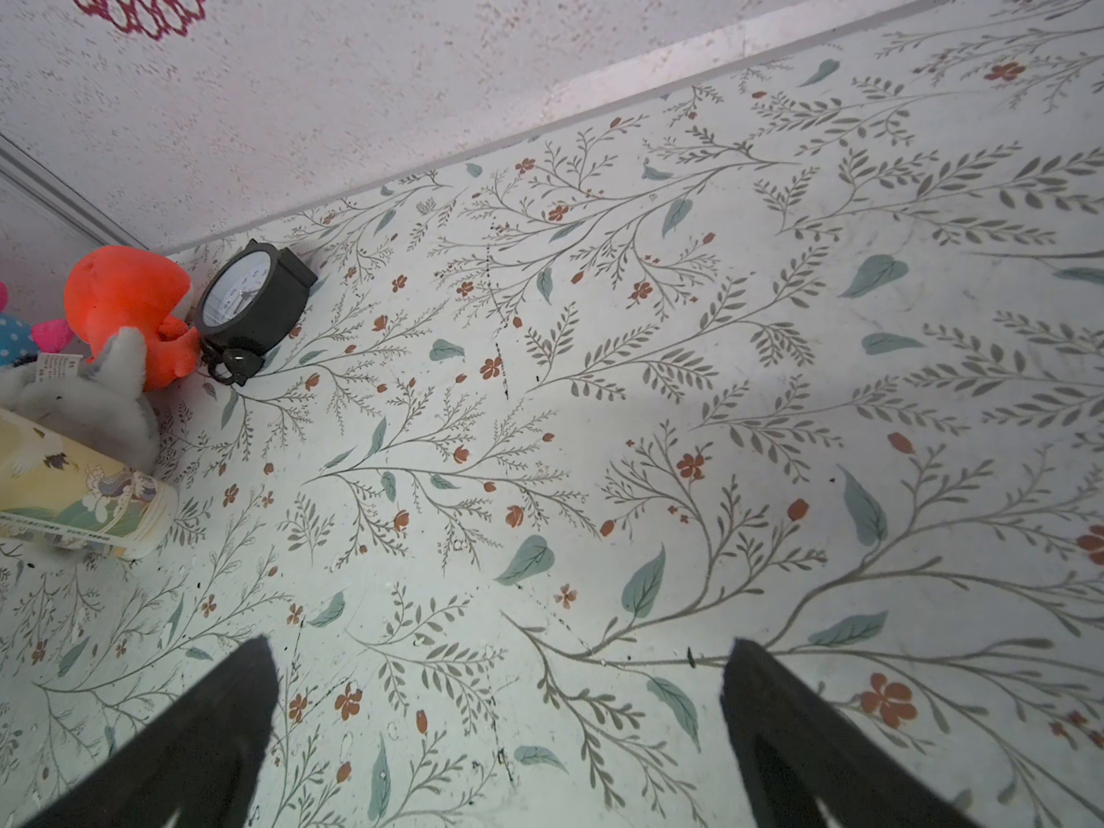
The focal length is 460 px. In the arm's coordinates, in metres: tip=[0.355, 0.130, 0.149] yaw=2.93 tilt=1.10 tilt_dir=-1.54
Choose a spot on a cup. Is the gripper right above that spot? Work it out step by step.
Cup: pixel (12, 478)
Going straight down, the gripper lands at: (638, 704)
Gap right in the image ≈ -0.356 m
Gap up in the image ≈ 0.115 m
Image right, in the arm's axes = (cos(yaw), sin(yaw)) = (cos(2.93), sin(2.93)) = (-0.978, 0.210)
Image up, in the arm's axes = (-sin(yaw), cos(yaw)) = (-0.210, -0.978)
Move = gap right × image right + gap up × image up = -0.356 × (-0.978, 0.210) + 0.115 × (-0.210, -0.978) = (0.324, -0.187) m
Goal = tip + move = (0.355, 0.130) + (0.324, -0.187) = (0.679, -0.057) m
Distance to move = √(0.324² + (-0.187)²) = 0.374 m
Lined up (within 0.02 m)? 0.374 ≥ 0.02, so no
